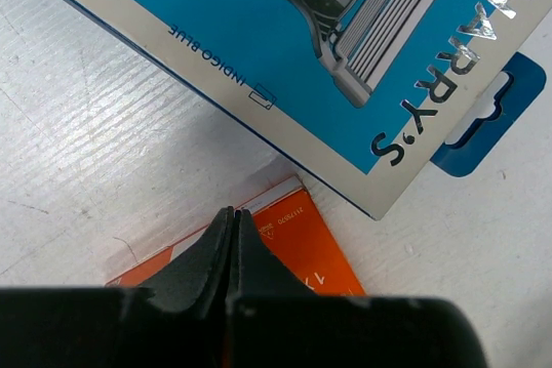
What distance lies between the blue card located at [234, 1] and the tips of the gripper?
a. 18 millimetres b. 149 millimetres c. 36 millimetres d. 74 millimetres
d.
